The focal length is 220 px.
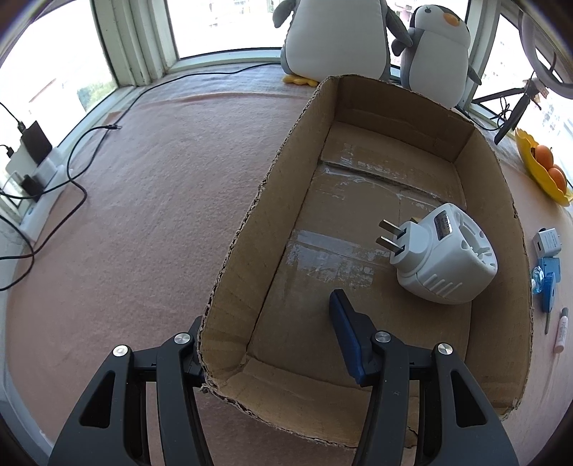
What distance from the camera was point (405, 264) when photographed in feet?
0.356

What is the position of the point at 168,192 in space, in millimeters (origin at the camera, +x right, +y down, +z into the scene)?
(-103, -42, 179)

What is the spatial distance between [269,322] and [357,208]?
104mm

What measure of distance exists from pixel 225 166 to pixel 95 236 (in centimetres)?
14.8

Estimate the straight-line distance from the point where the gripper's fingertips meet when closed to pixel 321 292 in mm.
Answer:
24

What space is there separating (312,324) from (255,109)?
0.805 ft

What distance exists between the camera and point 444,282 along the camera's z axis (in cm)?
9.3

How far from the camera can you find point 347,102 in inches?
7.74

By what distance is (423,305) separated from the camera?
0.122m

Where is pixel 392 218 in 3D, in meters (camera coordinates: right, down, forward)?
(0.086, -0.016, 0.156)

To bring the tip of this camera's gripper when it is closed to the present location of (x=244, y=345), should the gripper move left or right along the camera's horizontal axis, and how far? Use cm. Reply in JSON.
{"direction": "left", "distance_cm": 2.0}

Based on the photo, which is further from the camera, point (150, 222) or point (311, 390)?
point (150, 222)

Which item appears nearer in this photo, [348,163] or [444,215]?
[444,215]

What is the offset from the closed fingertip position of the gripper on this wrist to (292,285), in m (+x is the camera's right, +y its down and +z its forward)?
(0.007, -0.006, 0.002)

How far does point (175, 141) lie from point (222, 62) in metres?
0.294

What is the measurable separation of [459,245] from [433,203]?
0.100m

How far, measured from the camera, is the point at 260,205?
0.094 meters

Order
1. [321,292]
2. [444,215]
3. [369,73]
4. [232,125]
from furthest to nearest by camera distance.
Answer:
[369,73] > [232,125] > [321,292] > [444,215]

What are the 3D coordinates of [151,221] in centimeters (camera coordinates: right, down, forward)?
(-11.1, -1.5, 16.5)

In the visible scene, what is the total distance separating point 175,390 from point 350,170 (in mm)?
190

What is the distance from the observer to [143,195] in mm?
179

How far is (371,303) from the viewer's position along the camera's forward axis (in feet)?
0.414

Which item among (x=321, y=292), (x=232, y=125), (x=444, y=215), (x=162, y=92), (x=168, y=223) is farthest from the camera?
(x=162, y=92)

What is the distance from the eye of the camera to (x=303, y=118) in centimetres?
12.4

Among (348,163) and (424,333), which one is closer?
(424,333)

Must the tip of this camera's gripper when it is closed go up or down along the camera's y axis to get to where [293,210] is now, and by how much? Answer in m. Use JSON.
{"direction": "up", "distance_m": 0.053}

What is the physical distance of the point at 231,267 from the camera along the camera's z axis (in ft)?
0.266
